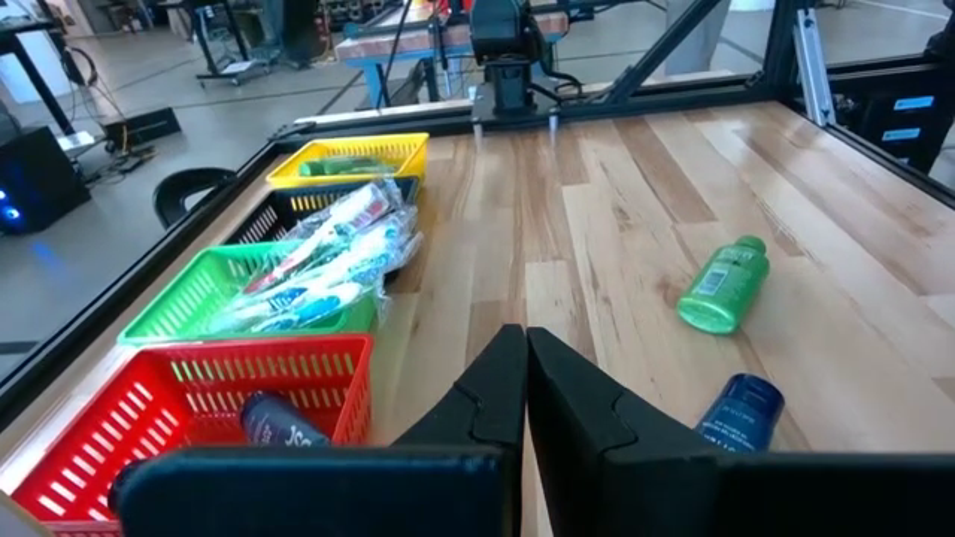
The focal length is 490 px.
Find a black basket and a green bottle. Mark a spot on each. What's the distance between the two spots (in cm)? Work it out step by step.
Black basket: pixel (290, 203), depth ≈ 48.2 cm
Green bottle: pixel (718, 299), depth ≈ 31.1 cm
Difference across the image ≈ 35.4 cm
Depth difference = 48.2 - 31.1 = 17.1 cm
Total distance = √(difference across the image² + depth difference²) = √(35.4² + 17.1²) = 39.3 cm
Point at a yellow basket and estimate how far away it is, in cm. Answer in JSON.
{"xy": [412, 143], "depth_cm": 55.9}
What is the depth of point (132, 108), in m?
4.702
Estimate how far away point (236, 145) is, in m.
3.525
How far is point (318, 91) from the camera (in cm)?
445.5
